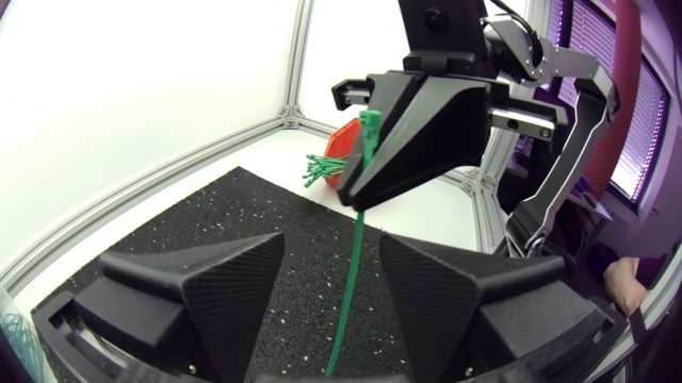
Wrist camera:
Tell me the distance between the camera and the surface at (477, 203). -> 0.581 metres
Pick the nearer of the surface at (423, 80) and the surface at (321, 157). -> The surface at (423, 80)
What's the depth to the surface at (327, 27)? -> 0.705 metres
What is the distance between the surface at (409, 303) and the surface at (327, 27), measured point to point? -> 0.830 metres
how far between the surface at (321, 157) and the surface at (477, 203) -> 0.450 metres
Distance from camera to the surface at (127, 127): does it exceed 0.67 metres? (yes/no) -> No
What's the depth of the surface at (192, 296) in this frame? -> 0.039 metres
